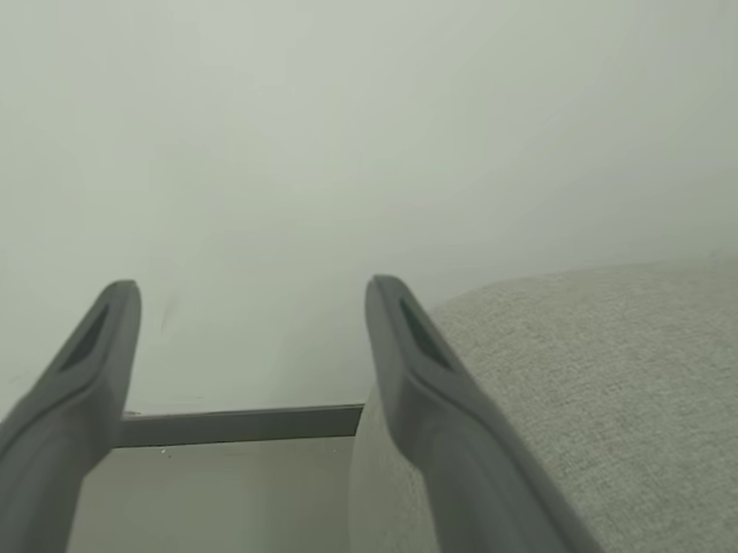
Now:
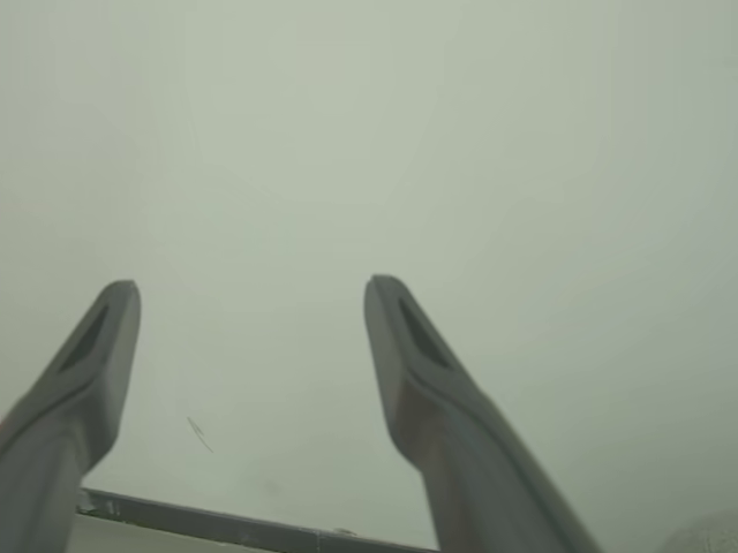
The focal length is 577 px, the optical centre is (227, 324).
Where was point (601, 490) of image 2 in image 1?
[363, 321]
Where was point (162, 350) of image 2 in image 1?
out of view
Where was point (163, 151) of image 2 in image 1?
out of view
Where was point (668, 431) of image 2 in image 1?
[415, 250]
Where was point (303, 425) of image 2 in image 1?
[59, 307]
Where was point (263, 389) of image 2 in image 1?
[3, 273]
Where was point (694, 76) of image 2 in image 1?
out of view
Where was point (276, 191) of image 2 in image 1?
out of view
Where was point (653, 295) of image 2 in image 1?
[387, 103]
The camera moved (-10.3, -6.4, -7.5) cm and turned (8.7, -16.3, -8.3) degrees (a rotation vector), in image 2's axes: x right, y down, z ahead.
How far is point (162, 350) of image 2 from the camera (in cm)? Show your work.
Same point in image 1: out of view, so can't triangulate
Estimated depth: about 79.6 cm
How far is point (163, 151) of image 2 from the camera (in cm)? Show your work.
Same point in image 1: out of view, so can't triangulate
Estimated depth: about 69.5 cm
